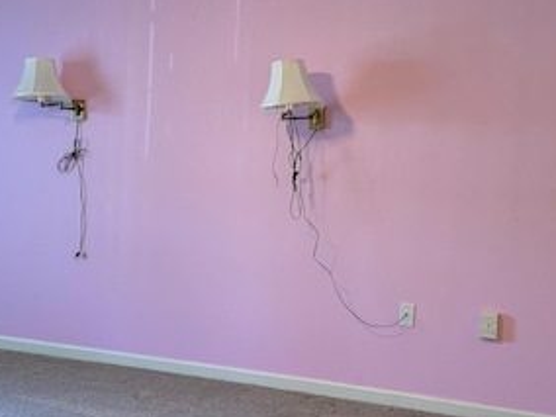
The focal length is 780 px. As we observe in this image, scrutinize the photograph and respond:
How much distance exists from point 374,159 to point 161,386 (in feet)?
5.03

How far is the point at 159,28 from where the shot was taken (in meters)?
4.06

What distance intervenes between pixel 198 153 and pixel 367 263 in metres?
1.05

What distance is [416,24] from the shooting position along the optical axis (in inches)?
140

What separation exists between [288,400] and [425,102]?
5.08 ft

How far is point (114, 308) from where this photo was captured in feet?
13.9

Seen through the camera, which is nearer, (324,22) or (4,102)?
(324,22)

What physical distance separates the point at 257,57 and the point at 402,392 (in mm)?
1777

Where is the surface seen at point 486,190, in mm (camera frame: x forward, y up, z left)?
(3477, 79, -942)

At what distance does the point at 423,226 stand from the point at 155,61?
64.6 inches

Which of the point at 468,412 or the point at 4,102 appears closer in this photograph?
the point at 468,412

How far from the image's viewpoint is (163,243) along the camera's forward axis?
4.11 metres

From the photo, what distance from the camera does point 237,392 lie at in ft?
12.5

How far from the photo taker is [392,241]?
366 cm

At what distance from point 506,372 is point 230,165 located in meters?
1.67

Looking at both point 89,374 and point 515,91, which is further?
point 89,374

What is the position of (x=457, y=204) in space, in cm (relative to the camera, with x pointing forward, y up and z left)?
(353, 2, -82)

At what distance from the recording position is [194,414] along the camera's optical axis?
11.4ft

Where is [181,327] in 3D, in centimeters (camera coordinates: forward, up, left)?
(410, -63, 51)

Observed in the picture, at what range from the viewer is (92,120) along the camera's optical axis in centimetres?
425

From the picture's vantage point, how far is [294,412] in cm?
354
